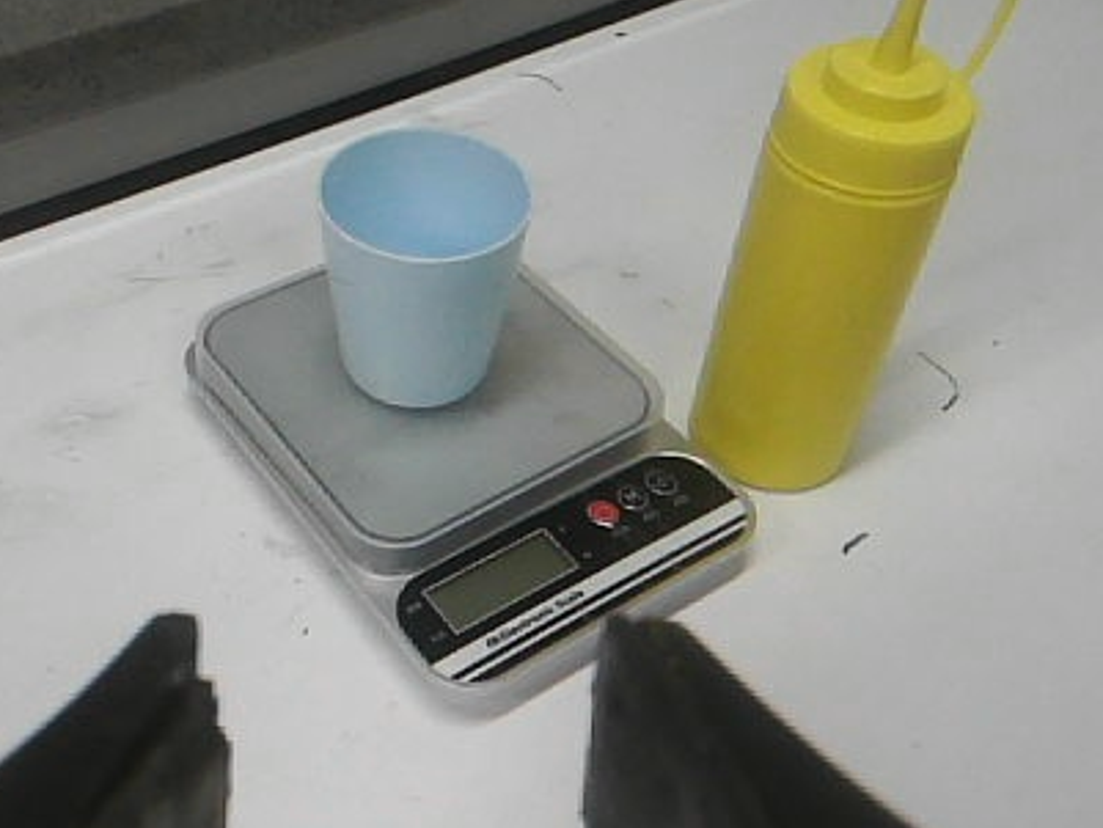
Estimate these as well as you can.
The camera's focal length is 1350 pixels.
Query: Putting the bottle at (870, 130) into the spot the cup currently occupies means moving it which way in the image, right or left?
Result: Left
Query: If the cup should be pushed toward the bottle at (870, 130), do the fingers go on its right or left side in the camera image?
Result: Left
